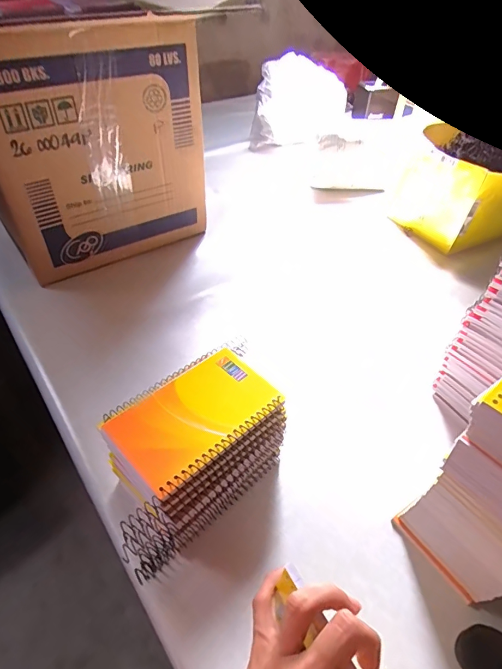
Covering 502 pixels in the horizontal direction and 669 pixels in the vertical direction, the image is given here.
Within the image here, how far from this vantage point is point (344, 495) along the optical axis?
0.40 metres

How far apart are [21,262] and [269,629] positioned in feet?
1.78

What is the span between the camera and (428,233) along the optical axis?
27.35 inches

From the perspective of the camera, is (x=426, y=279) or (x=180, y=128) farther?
(x=426, y=279)

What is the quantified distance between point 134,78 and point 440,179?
463 millimetres

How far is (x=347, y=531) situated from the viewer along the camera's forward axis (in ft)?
1.21

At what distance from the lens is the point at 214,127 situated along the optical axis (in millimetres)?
1021

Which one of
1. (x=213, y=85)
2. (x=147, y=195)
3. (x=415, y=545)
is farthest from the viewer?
(x=213, y=85)

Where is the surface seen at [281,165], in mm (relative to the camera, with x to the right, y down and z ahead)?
(67, -372, 911)

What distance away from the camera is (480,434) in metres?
0.26

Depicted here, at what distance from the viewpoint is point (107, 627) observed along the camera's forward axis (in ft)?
3.22

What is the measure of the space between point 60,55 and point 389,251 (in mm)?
535

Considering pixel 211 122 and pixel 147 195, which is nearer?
pixel 147 195

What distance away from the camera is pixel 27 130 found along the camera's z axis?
45.2cm

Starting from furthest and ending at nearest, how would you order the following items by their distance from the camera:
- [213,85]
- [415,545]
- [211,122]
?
1. [213,85]
2. [211,122]
3. [415,545]

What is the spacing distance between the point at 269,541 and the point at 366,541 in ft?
0.28

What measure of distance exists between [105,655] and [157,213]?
98.6 centimetres

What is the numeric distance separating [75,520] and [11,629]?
0.839 feet

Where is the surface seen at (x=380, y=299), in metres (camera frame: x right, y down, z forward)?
(0.203, -0.055, 0.648)

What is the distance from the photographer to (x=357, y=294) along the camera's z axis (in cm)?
66.0

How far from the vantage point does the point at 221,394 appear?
0.36 metres

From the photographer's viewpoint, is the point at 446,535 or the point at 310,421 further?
the point at 310,421

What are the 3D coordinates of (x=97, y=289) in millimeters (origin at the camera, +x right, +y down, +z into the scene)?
(-209, -61, 563)
